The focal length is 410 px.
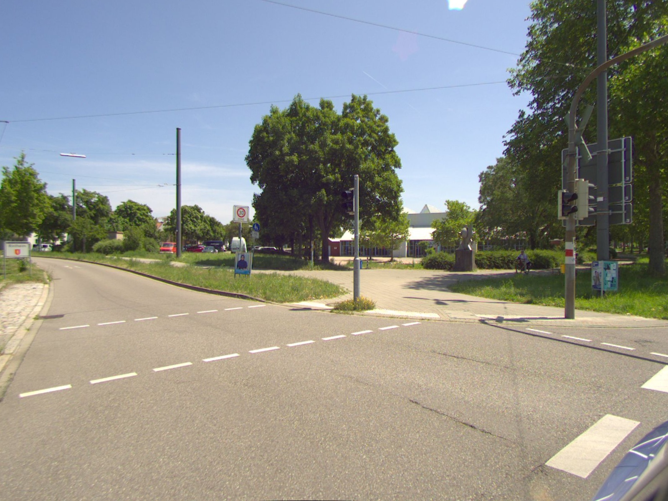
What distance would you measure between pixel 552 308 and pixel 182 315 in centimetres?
936

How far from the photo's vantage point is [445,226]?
71770 millimetres

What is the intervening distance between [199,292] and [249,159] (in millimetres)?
20601

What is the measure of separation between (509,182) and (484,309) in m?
40.2

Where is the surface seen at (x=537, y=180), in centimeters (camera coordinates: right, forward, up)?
(1109, 2341, 367)

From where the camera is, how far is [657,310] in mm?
10711

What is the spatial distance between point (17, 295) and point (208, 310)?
7510 millimetres

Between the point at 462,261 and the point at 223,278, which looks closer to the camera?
the point at 223,278

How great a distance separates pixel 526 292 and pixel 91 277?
2032 cm

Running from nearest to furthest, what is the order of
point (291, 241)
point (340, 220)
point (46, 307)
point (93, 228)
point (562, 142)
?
point (46, 307), point (562, 142), point (340, 220), point (291, 241), point (93, 228)

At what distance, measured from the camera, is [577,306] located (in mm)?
11899

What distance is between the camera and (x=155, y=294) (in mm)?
13142

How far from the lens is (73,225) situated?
60321 mm

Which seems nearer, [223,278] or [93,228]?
[223,278]

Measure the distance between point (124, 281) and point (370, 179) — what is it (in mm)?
17035

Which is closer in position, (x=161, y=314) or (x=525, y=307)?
(x=161, y=314)

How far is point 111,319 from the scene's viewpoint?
867 centimetres

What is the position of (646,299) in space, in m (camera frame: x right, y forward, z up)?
(8.48, 11.83, -1.27)

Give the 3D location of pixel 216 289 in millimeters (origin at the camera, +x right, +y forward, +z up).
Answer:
(-3863, 13354, -1236)

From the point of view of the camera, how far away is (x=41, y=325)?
8.05 m

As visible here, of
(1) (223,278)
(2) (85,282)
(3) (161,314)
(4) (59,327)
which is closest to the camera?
(4) (59,327)

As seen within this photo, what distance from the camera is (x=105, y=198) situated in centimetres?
7086

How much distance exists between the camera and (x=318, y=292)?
500 inches
